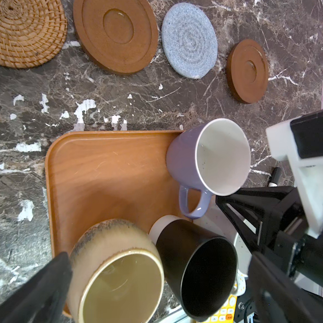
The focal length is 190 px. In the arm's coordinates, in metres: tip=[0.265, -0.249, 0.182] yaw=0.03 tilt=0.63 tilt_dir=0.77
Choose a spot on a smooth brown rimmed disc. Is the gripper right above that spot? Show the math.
Smooth brown rimmed disc: pixel (116, 30)
Spot straight below the gripper: (93, 192)
Error right in the image: about 0.031 m
Error up in the image: about 0.195 m
Image right, in the arm's axes = (cos(yaw), sin(yaw)) = (cos(0.03), sin(0.03)) = (1.000, 0.030)
Image up, in the arm's axes = (-sin(yaw), cos(yaw)) = (-0.030, 1.000)
Move = error right * image right + error up * image up = 0.031 * (1.000, 0.030) + 0.195 * (-0.030, 1.000) = (0.025, 0.196) m
New position = tip + move = (0.265, -0.249) + (0.025, 0.196) = (0.290, -0.053) m
Length of the move = sqrt(0.025^2 + 0.196^2) = 0.198 m
Lined up (within 0.02 m)? 0.198 >= 0.02, so no
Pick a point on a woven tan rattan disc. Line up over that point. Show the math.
Woven tan rattan disc: pixel (2, 26)
Spot straight below the gripper: (93, 192)
Error right in the image: about -0.086 m
Error up in the image: about 0.171 m
Image right, in the arm's axes = (cos(yaw), sin(yaw)) = (cos(0.03), sin(0.03)) = (1.000, 0.030)
Image up, in the arm's axes = (-sin(yaw), cos(yaw)) = (-0.030, 1.000)
Move = error right * image right + error up * image up = -0.086 * (1.000, 0.030) + 0.171 * (-0.030, 1.000) = (-0.091, 0.168) m
New position = tip + move = (0.265, -0.249) + (-0.091, 0.168) = (0.174, -0.081) m
Length of the move = sqrt((-0.091)^2 + 0.168^2) = 0.191 m
Already lined up (within 0.02 m)? 0.191 >= 0.02, so no
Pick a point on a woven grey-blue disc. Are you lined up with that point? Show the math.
Woven grey-blue disc: pixel (189, 39)
Spot straight below the gripper: (93, 192)
Error right in the image: about 0.146 m
Error up in the image: about 0.212 m
Image right, in the arm's axes = (cos(yaw), sin(yaw)) = (cos(0.03), sin(0.03)) = (1.000, 0.030)
Image up, in the arm's axes = (-sin(yaw), cos(yaw)) = (-0.030, 1.000)
Move = error right * image right + error up * image up = 0.146 * (1.000, 0.030) + 0.212 * (-0.030, 1.000) = (0.140, 0.216) m
New position = tip + move = (0.265, -0.249) + (0.140, 0.216) = (0.405, -0.033) m
Length of the move = sqrt(0.140^2 + 0.216^2) = 0.257 m
Lined up (within 0.02 m)? 0.257 >= 0.02, so no
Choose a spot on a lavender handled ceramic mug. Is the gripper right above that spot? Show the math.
Lavender handled ceramic mug: pixel (189, 160)
Spot straight below the gripper: (93, 192)
Error right in the image: about 0.100 m
Error up in the image: about 0.039 m
Image right, in the arm's axes = (cos(yaw), sin(yaw)) = (cos(0.03), sin(0.03)) = (1.000, 0.030)
Image up, in the arm's axes = (-sin(yaw), cos(yaw)) = (-0.030, 1.000)
Move = error right * image right + error up * image up = 0.100 * (1.000, 0.030) + 0.039 * (-0.030, 1.000) = (0.099, 0.042) m
New position = tip + move = (0.265, -0.249) + (0.099, 0.042) = (0.364, -0.207) m
Length of the move = sqrt(0.099^2 + 0.042^2) = 0.108 m
Lined up (within 0.02 m)? 0.108 >= 0.02, so no
